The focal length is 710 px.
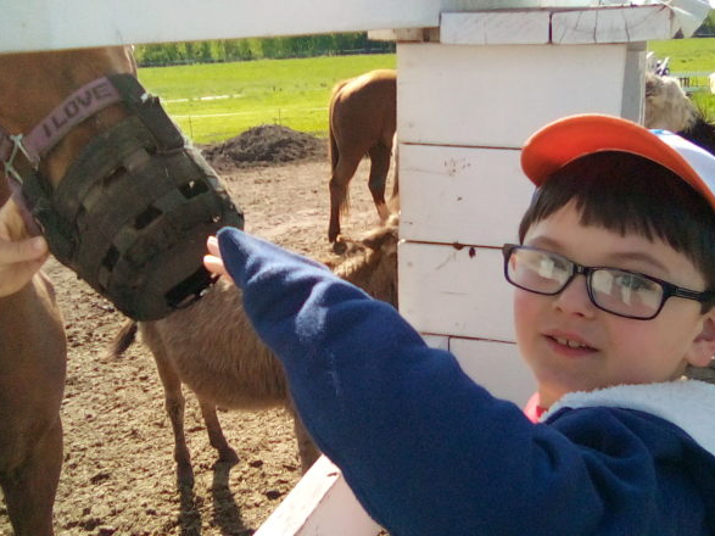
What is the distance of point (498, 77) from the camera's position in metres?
2.20

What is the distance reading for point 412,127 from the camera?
2.35m

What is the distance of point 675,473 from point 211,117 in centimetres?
1846

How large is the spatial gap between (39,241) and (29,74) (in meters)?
0.33

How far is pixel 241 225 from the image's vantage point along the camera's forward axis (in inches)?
53.6

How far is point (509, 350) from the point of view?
2.45 metres

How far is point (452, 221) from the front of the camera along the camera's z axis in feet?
7.87

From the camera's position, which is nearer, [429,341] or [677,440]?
[677,440]

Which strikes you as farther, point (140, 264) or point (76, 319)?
point (76, 319)

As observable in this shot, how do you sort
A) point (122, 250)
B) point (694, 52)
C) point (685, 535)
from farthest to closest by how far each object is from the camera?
point (694, 52) → point (122, 250) → point (685, 535)

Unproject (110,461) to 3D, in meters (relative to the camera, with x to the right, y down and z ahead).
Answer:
(-1.31, 1.02, 3.79)

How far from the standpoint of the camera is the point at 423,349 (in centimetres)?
79

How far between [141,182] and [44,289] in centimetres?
119

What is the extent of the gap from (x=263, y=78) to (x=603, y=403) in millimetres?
31047

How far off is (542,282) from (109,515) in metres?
2.99

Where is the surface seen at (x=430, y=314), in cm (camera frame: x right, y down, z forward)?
(26, 17, 253)

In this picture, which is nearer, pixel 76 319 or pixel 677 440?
pixel 677 440

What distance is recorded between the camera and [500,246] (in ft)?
7.75

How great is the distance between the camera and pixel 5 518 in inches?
133

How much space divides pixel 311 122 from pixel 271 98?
8.12 meters

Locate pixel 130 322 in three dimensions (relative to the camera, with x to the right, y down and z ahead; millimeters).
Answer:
(-1163, 279, 3680)

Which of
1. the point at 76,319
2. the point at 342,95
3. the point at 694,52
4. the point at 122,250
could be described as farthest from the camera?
the point at 694,52

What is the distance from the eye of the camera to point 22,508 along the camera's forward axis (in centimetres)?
230
